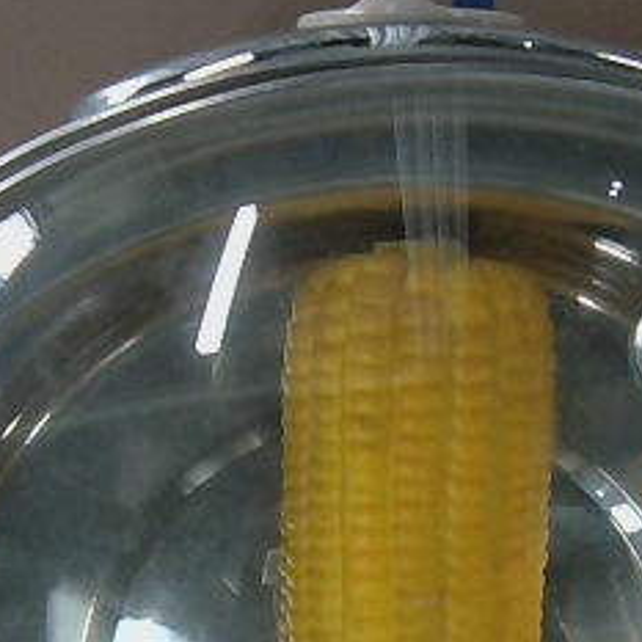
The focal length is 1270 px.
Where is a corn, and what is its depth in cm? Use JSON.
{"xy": [422, 345], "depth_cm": 21.3}
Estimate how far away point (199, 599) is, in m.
0.286
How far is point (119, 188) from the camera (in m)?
0.178
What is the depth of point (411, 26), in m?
0.184
